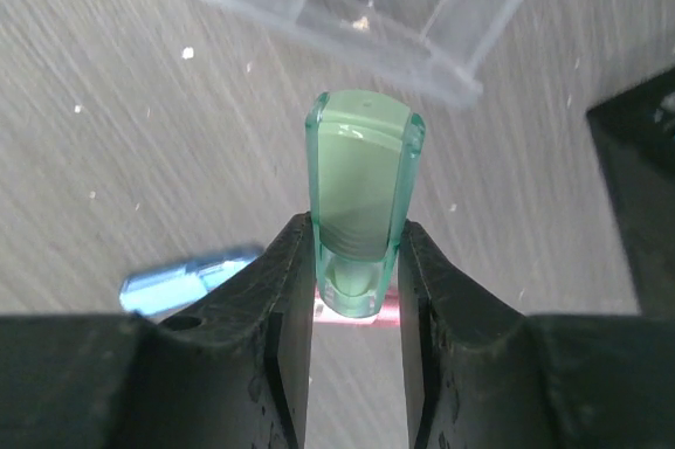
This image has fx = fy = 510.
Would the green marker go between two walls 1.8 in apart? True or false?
True
